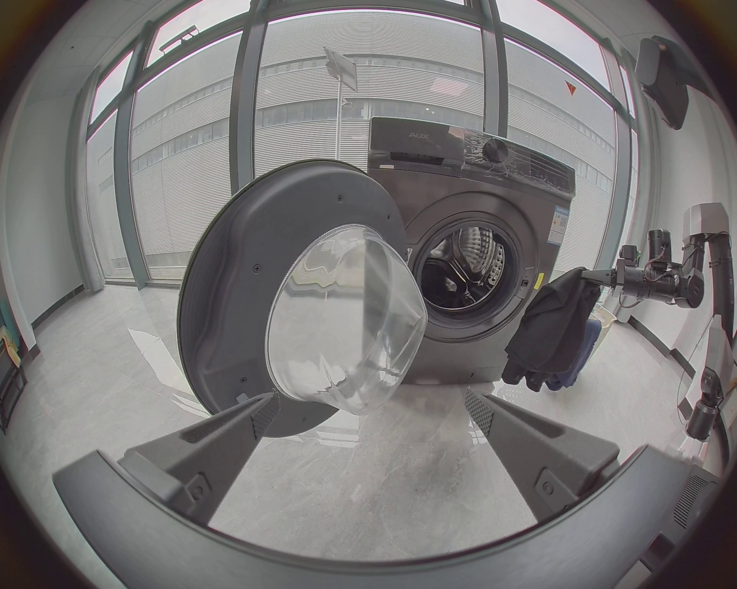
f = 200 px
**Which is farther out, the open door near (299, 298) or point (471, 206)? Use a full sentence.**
Given the open door near (299, 298) and point (471, 206), the farther one from the lens is point (471, 206).

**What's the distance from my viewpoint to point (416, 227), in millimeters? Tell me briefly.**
The camera is separated from point (416, 227) by 470mm.

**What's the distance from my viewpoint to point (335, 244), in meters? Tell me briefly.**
The depth of point (335, 244) is 0.240m.

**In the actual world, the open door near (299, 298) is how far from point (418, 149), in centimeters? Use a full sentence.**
The 3D distance between the open door near (299, 298) and point (418, 149) comes to 40.1cm.

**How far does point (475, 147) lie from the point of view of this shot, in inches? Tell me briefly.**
Point (475, 147) sits 14.1in from the camera.

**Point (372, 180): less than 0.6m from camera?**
Yes.

